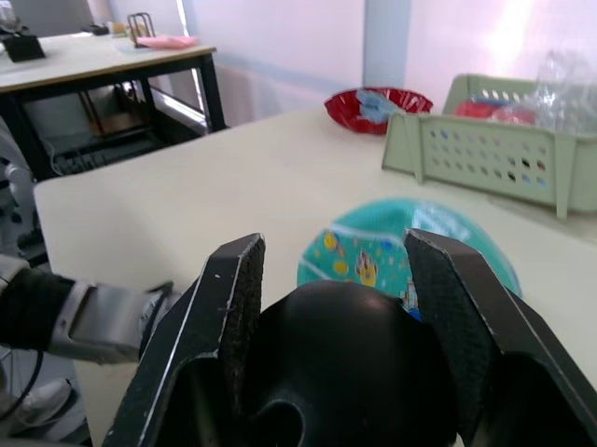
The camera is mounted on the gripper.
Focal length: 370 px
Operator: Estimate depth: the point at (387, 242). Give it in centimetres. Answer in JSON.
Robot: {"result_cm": 28.2}
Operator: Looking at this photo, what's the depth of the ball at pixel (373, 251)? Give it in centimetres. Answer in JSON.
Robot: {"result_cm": 29.0}
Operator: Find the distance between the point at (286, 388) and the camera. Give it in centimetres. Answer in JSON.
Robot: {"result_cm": 6.6}
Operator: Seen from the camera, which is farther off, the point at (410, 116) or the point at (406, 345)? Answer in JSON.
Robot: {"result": "point at (410, 116)"}
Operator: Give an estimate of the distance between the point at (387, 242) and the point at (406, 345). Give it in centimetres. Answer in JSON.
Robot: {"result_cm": 21.5}
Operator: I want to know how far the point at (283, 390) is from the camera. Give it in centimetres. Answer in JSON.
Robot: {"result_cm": 6.6}
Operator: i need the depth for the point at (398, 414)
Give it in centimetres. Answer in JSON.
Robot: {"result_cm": 6.2}
